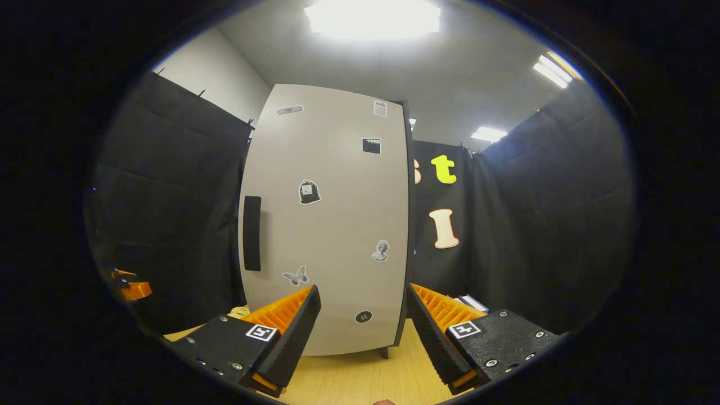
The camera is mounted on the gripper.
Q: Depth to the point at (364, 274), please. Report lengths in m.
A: I'd say 0.355 m.
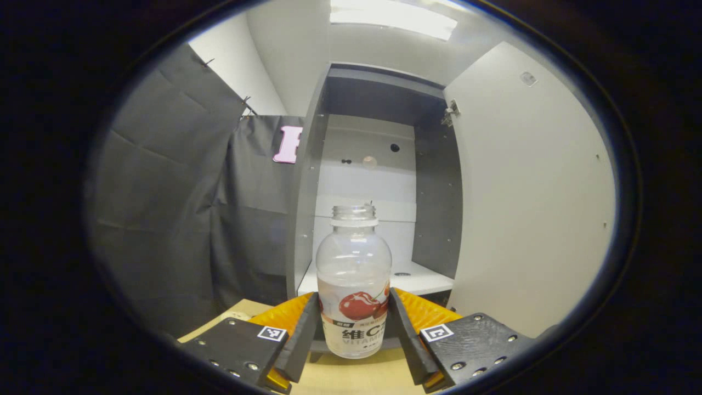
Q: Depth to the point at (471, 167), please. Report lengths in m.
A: I'd say 0.262 m.
